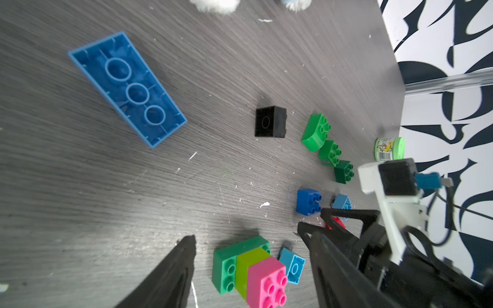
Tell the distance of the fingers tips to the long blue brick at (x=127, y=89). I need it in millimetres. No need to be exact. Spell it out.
one hundred seventeen millimetres
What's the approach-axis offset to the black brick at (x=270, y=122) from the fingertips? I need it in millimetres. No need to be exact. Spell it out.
one hundred eighteen millimetres
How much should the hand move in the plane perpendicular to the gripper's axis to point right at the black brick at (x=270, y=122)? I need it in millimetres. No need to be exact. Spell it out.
twenty-one millimetres right, twenty-seven millimetres up
